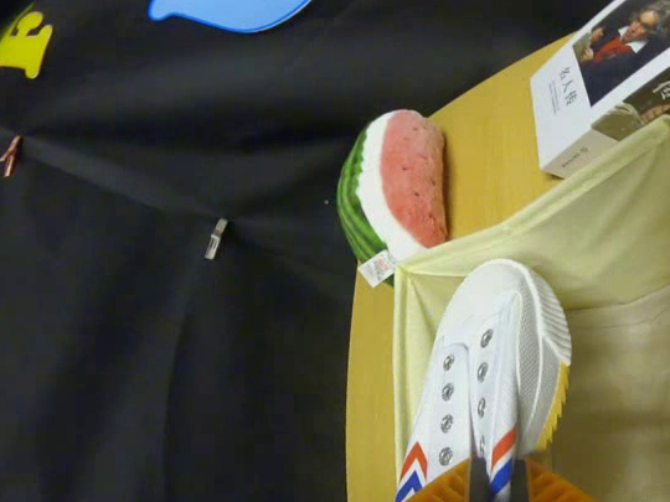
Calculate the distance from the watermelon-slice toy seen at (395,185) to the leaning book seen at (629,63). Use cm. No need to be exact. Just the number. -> 31
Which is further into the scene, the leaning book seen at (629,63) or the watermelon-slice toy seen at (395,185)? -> watermelon-slice toy
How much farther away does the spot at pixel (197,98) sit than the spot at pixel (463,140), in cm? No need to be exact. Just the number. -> 20
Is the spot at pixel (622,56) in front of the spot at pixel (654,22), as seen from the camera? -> no
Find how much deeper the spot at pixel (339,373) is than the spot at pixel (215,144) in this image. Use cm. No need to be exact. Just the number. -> 14
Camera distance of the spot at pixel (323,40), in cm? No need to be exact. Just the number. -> 67
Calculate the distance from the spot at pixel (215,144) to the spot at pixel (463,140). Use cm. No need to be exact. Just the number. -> 60
